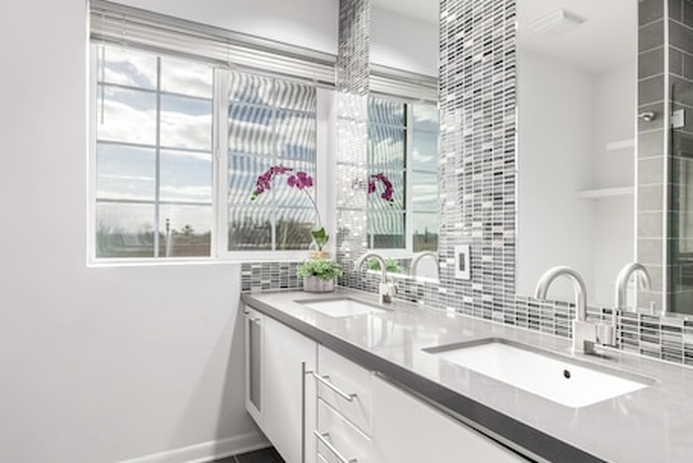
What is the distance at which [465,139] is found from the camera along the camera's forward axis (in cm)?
174

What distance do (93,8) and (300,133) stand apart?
3.68 feet

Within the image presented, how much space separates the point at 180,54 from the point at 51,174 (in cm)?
83

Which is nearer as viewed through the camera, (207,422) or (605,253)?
(605,253)

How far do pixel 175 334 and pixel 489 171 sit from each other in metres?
1.69

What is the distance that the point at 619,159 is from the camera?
1.17 metres

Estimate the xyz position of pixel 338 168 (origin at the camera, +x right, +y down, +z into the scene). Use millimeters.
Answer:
(-34, -368, 2730)

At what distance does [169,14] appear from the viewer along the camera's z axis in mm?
2391

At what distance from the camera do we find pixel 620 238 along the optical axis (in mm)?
1158

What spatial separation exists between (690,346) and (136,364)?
2.22 metres

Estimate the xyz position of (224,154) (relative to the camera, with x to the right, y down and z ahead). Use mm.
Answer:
(-649, -415, 2598)

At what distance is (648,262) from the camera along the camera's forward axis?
1.09m

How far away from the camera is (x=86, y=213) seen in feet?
7.23

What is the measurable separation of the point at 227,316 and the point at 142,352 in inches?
16.4

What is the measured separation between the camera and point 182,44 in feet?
7.95

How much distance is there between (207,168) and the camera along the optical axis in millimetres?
2602

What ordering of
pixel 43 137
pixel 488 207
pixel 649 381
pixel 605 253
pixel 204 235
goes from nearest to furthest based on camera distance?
pixel 649 381, pixel 605 253, pixel 488 207, pixel 43 137, pixel 204 235

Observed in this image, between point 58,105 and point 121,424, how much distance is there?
1.46m

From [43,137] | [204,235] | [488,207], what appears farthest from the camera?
[204,235]

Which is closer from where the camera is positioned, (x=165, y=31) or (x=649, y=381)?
(x=649, y=381)

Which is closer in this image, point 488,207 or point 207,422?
point 488,207

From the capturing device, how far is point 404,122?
213cm

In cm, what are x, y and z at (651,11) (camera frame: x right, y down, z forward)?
(75, -54, 109)
